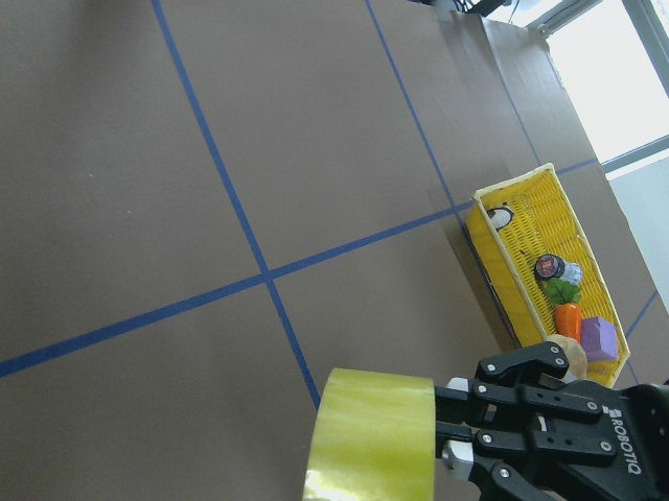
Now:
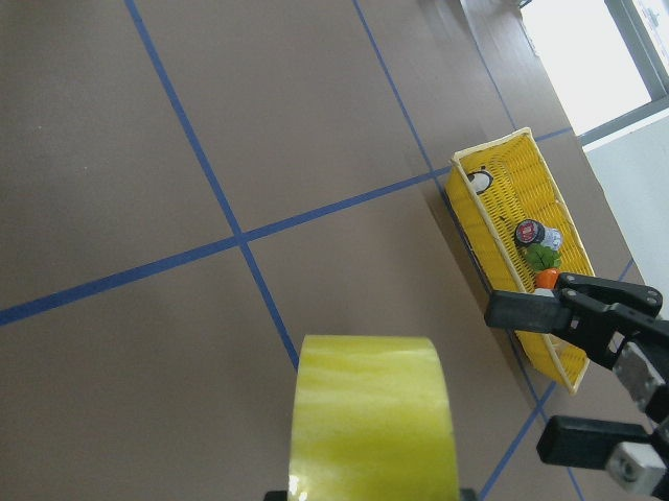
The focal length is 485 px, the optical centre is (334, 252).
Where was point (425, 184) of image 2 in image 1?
[447, 219]
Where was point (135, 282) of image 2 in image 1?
[170, 318]
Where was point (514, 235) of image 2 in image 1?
[534, 269]
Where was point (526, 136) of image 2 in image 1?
[548, 172]
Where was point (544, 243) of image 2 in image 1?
[563, 278]
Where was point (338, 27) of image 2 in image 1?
[365, 68]
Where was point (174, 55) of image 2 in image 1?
[211, 103]
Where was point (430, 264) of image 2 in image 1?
[448, 299]
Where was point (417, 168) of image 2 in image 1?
[439, 204]
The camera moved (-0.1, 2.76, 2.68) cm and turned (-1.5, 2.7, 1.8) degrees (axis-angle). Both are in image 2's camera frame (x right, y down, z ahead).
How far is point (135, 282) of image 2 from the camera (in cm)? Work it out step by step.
Same point in image 1: (170, 318)
Lens distortion: small
Without the rotation = (170, 318) rotated by (1.5, -2.7, -1.8) degrees = (147, 312)
Shift in y = 312 - 282 = 30 px
Pixels from centre = 312 - 252 = 60 px
Depth = (focal length * move down - pixels from centre * move ahead) / shift = (485 * 2.76 - 60 * 2.68) / 30 = (1338.6 - 160.8) / 30 = 1177.8 / 30 = 39.3 cm
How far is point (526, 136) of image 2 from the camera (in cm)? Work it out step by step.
Same point in image 1: (548, 172)
Lens distortion: small
Without the rotation = (548, 172) rotated by (1.5, -2.7, -1.8) degrees = (519, 154)
Shift in y = 154 - 136 = 18 px
Pixels from centre = 154 - 252 = -98 px
Depth = (focal length * move down - pixels from centre * move ahead) / shift = (485 * 2.76 - (-98) * 2.68) / 18 = (1338.6 - (-262.64)) / 18 = 1601.24 / 18 = 89.0 cm
